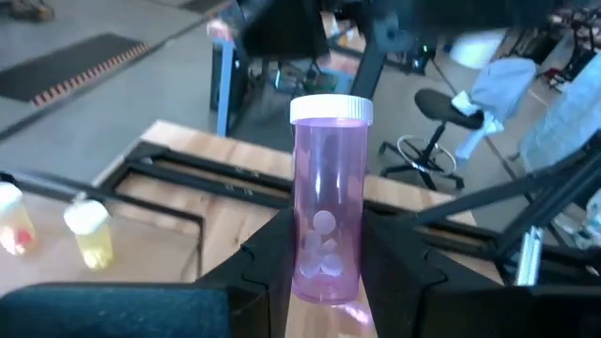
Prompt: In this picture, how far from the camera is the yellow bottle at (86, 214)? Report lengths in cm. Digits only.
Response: 24.0

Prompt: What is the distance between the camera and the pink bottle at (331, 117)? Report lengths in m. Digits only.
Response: 0.094

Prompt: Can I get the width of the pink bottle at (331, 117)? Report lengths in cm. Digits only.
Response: 2.2

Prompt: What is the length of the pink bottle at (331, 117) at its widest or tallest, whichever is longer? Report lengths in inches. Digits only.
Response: 2.6

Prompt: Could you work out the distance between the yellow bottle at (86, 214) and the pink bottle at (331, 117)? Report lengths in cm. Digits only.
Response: 23.8

